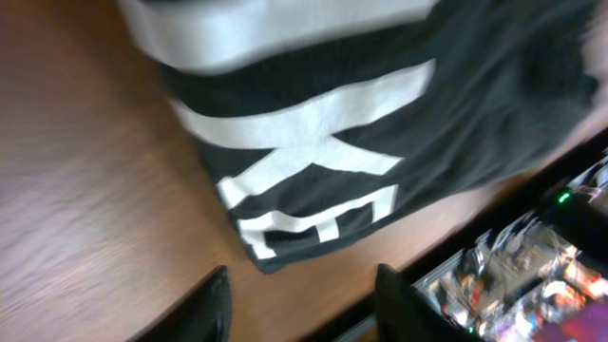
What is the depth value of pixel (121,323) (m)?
I'd say 0.186 m.
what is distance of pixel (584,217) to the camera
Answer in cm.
About 38.0 cm from the camera.
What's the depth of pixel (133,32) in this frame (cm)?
9.4 cm.
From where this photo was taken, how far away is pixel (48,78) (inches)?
About 3.6 in from the camera.
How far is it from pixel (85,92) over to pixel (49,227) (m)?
Roughly 0.063 m in a straight line.
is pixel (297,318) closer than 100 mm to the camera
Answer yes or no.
no
